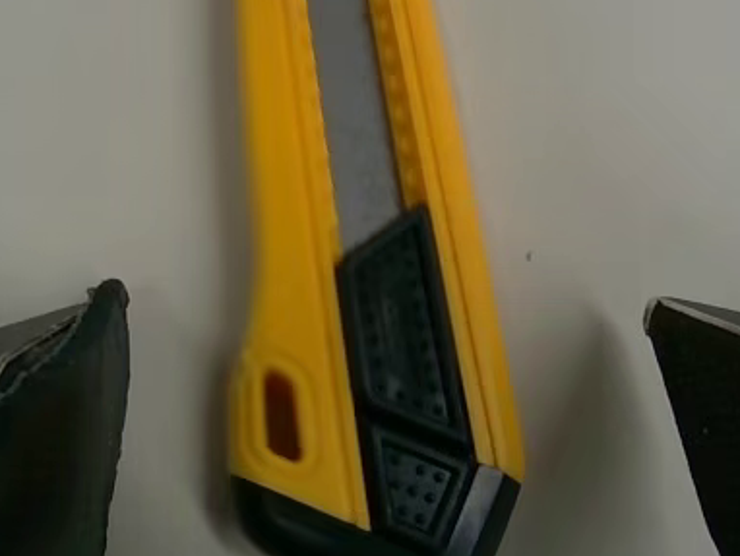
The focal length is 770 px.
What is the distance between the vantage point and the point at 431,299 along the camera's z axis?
0.10m

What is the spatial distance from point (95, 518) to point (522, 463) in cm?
5.0

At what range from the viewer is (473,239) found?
0.332 feet

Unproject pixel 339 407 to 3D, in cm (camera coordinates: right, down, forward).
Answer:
(-0.4, 1.5, 9.0)

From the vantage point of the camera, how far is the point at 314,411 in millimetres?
90

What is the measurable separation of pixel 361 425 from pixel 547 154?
0.05m

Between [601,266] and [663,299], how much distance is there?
0.053ft

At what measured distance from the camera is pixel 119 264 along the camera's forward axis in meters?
0.10

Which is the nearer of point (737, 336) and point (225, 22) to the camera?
point (737, 336)

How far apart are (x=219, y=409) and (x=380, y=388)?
0.85 inches

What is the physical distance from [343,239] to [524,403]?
33 mm

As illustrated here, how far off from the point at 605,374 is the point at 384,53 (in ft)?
0.18

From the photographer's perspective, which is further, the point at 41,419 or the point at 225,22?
the point at 225,22

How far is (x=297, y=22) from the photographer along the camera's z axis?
11.0 centimetres

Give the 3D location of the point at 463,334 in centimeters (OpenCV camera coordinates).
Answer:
(1.2, 0.7, 9.5)

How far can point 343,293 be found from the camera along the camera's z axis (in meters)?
0.10

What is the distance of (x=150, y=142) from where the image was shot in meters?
0.10

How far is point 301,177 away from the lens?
0.331ft

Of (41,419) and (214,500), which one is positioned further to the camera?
(214,500)

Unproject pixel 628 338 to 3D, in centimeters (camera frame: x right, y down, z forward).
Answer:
(3.6, 0.8, 10.7)

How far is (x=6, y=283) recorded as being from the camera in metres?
0.10
